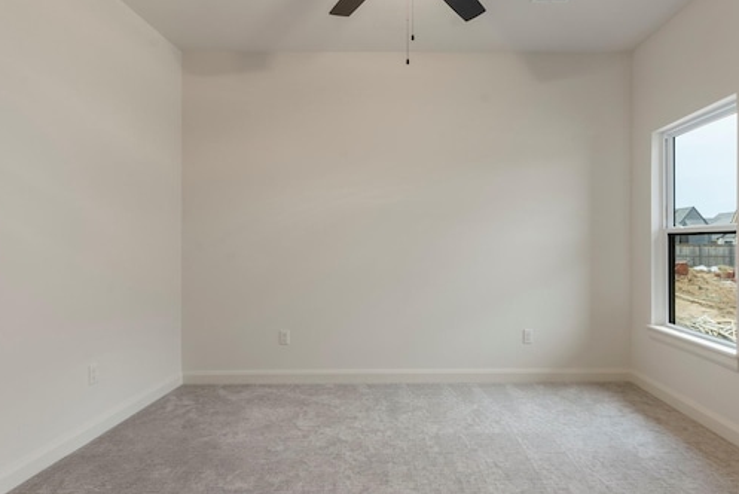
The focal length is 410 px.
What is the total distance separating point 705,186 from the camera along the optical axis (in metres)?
2.62

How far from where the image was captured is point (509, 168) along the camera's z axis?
138 inches

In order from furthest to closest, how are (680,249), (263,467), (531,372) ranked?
(531,372) → (680,249) → (263,467)

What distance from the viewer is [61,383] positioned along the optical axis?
2.53 meters

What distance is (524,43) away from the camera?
3.31m

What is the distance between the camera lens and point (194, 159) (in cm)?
373

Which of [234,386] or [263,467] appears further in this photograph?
[234,386]

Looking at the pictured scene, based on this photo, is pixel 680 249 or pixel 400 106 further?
pixel 400 106

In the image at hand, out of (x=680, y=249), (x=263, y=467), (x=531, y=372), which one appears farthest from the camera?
(x=531, y=372)

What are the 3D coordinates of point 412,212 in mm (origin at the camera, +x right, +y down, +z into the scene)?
(396, -311, 3588)

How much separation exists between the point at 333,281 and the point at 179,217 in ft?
4.73

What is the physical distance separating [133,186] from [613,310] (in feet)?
13.1

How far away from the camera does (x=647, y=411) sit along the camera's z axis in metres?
2.75

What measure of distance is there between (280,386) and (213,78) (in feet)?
8.95

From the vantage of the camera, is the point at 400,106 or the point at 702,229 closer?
the point at 702,229

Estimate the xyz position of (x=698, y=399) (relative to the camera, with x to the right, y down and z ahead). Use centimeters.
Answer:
(222, 103, 257)

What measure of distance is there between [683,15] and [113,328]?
4.51 m

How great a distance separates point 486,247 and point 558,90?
153 cm

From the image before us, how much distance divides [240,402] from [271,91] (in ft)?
8.47

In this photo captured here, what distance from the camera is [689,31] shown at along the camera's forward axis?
2619 mm

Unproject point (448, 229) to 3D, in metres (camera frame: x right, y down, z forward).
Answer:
(0.71, -0.15, 3.57)

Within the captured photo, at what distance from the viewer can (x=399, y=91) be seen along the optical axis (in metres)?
3.58

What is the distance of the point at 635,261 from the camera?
131 inches
